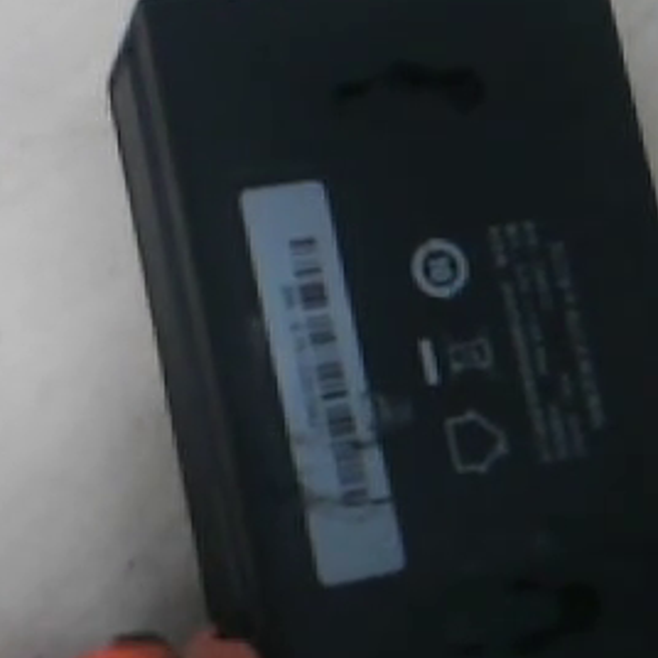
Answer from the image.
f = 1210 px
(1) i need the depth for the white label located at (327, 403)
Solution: about 118 millimeters
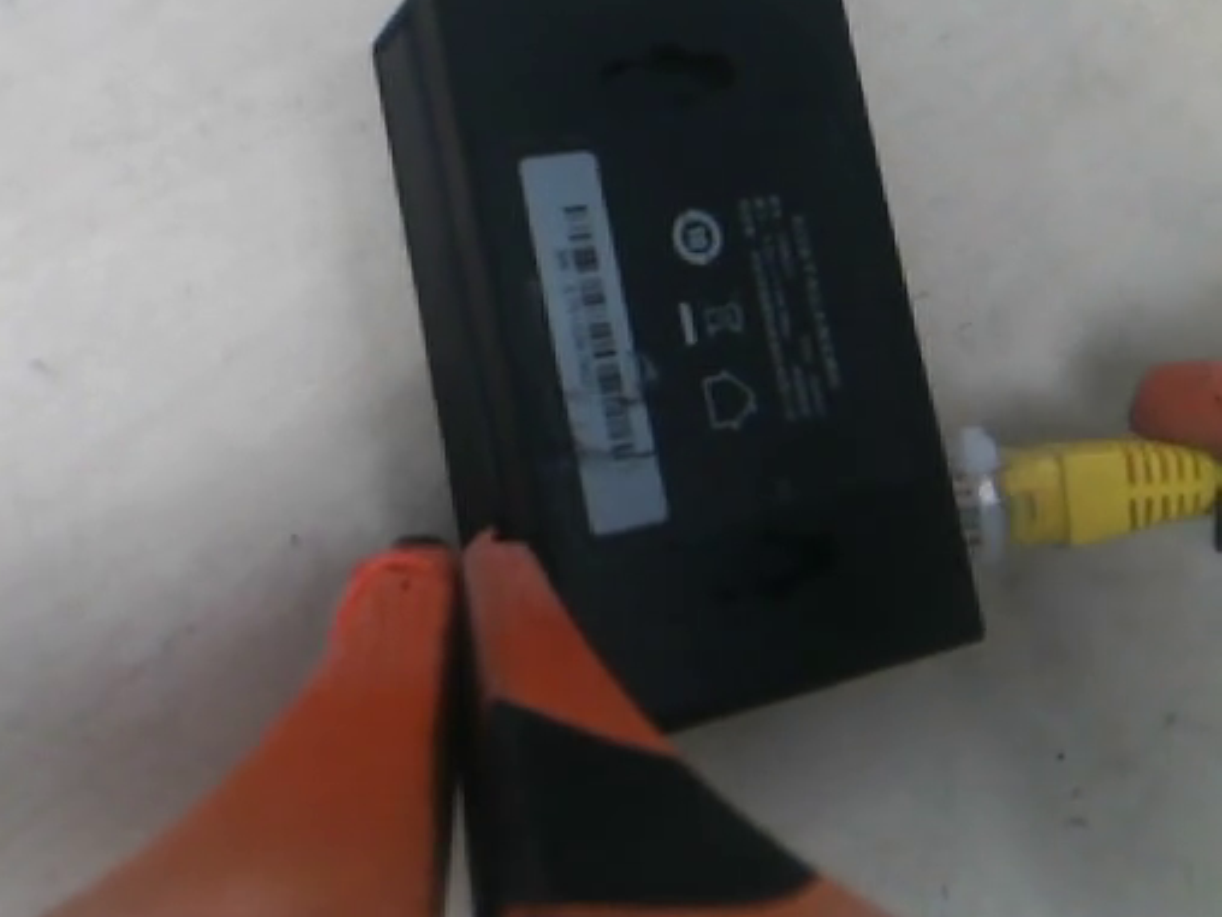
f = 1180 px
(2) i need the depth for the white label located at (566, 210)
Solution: about 123 millimeters
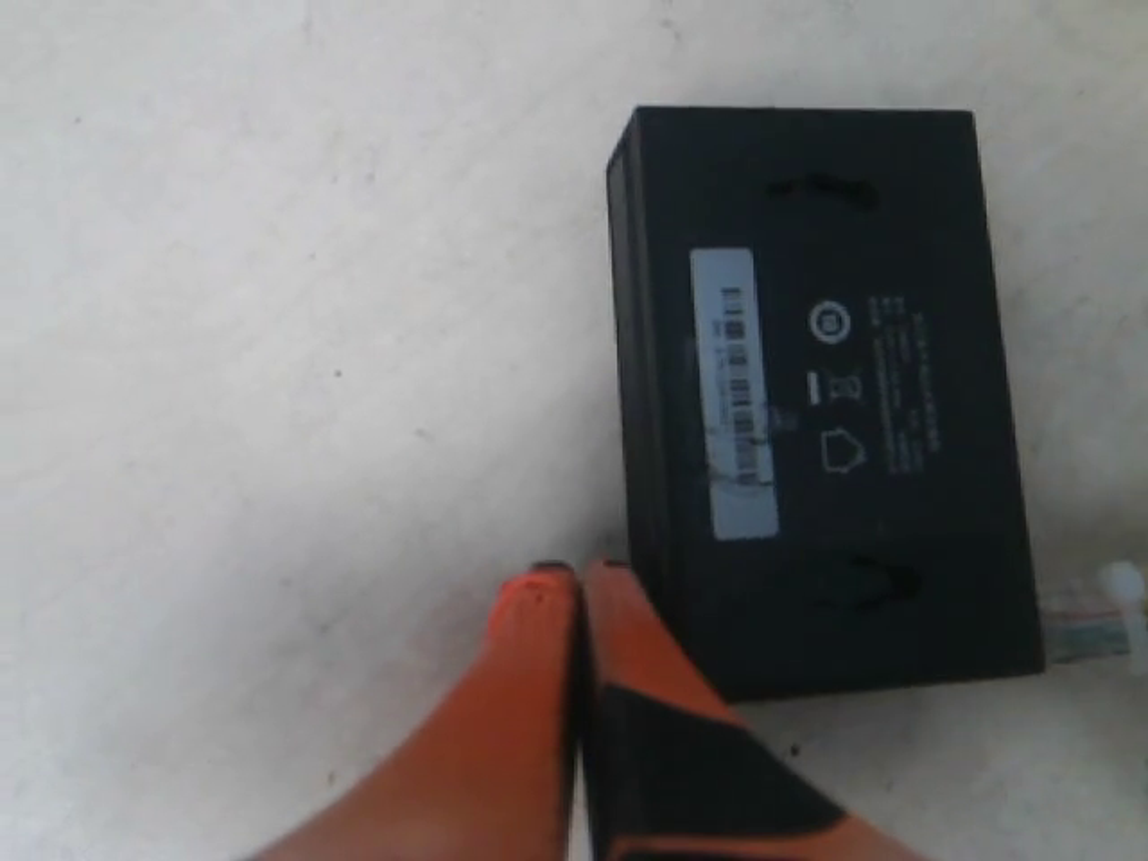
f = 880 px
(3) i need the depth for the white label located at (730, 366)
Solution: about 120 millimeters
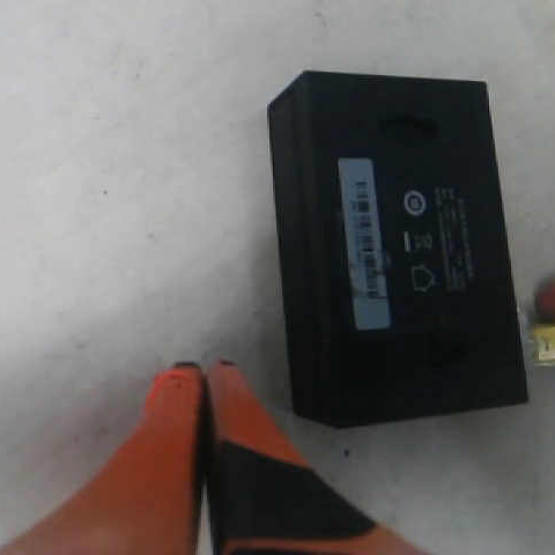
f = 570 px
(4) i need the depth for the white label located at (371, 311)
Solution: about 129 millimeters
